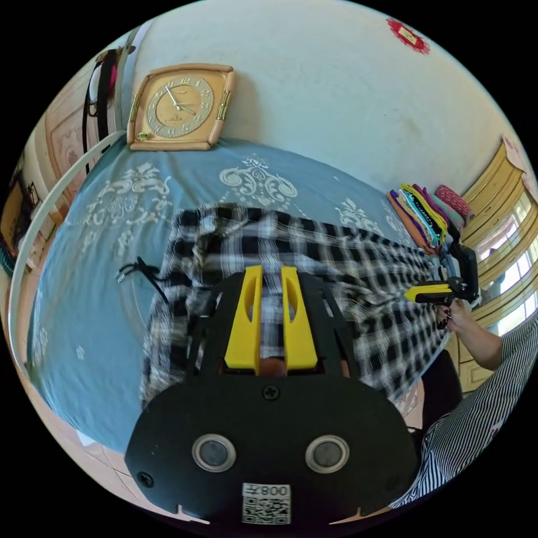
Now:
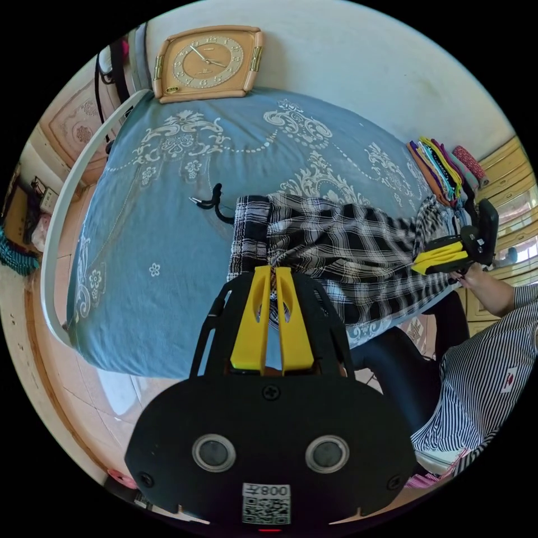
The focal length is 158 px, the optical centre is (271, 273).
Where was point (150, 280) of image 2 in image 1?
[77, 361]
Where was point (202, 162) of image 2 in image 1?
[134, 234]
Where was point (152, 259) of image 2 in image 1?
[78, 340]
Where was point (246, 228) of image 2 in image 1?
moved
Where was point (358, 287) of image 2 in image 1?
hidden
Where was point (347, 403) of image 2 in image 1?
on the gripper
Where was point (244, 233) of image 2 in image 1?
moved
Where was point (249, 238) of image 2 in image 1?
moved
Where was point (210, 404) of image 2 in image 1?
on the gripper
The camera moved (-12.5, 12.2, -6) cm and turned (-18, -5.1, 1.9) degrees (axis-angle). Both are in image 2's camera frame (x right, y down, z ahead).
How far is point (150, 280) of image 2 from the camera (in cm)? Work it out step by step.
Same point in image 1: (77, 361)
Lens distortion: too large to triangulate
Depth by eye ≈ 26.5 cm
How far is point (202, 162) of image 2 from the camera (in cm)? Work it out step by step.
Same point in image 1: (134, 234)
Lens distortion: too large to triangulate
Depth by eye ≈ 33.3 cm
